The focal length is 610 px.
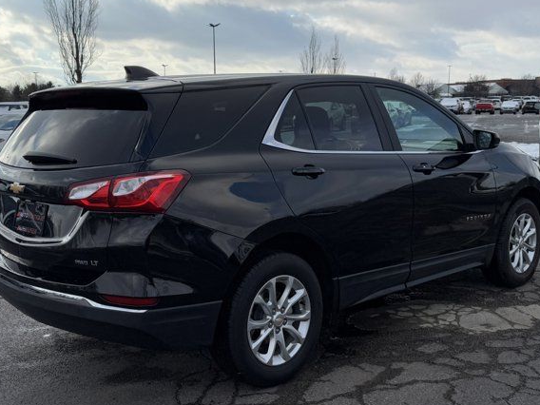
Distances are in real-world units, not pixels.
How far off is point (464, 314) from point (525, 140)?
64.7ft

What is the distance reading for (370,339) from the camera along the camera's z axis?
4105mm

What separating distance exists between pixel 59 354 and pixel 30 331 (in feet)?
1.74

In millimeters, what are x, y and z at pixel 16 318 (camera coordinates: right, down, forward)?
(-1932, 888, 4623)

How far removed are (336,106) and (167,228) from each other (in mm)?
1568

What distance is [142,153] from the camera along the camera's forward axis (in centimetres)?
300

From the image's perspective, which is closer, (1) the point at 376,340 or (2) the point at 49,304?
(2) the point at 49,304

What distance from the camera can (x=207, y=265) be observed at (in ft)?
9.92

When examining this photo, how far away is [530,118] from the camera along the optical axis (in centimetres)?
4527

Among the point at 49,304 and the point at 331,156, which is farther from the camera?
the point at 331,156

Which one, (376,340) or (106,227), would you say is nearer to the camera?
(106,227)

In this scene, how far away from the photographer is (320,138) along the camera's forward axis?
3726mm

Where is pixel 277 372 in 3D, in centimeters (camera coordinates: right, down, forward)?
(4, 95, 339)

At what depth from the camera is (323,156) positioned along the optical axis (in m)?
3.65

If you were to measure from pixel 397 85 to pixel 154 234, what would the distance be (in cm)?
231

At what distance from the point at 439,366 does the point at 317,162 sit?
56.4 inches

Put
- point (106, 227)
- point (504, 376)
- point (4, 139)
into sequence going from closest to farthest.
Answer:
point (106, 227) < point (504, 376) < point (4, 139)

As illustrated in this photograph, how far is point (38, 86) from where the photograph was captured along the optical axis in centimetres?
6012

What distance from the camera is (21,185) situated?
3.25 metres

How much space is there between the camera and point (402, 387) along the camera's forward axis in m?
3.40

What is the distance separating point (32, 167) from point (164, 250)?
0.95 meters

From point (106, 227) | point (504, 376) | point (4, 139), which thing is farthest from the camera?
point (4, 139)

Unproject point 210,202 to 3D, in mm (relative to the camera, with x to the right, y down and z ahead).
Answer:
(-298, 2, 3050)
